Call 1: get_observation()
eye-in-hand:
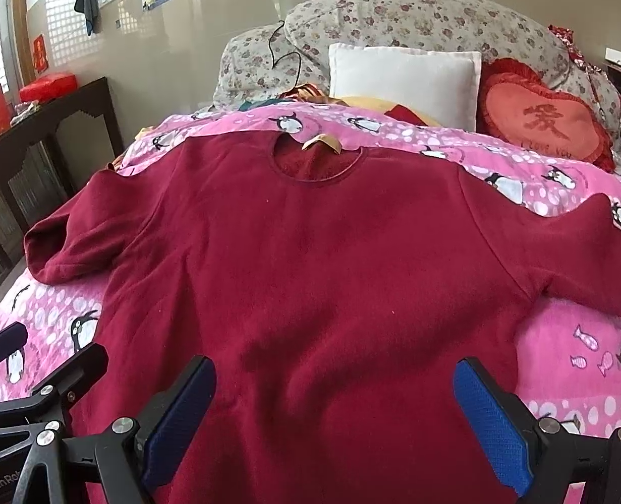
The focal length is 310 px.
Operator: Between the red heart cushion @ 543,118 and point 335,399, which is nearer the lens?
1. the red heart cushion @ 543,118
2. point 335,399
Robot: 2
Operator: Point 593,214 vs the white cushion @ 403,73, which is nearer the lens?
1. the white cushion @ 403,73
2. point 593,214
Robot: 2
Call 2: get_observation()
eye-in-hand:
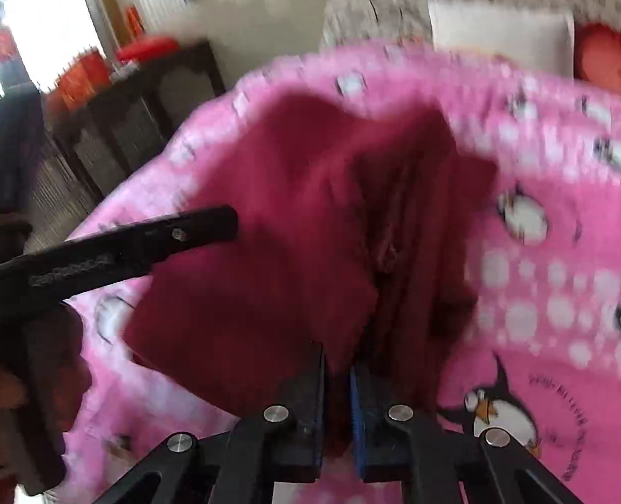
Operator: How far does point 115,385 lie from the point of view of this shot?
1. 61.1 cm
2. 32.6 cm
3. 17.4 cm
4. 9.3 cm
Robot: 3
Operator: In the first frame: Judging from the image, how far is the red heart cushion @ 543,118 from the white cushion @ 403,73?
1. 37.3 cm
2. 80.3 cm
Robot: 1
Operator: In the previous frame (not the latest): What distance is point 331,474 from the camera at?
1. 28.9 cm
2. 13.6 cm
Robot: 2
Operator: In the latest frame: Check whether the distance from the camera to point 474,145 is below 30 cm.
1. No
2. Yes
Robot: 2
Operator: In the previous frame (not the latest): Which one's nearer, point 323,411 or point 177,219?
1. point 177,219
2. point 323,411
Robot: 2
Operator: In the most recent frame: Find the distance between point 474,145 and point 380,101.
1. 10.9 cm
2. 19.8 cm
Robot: 1
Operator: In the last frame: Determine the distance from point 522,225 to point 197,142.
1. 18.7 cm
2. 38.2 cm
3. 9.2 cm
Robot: 2
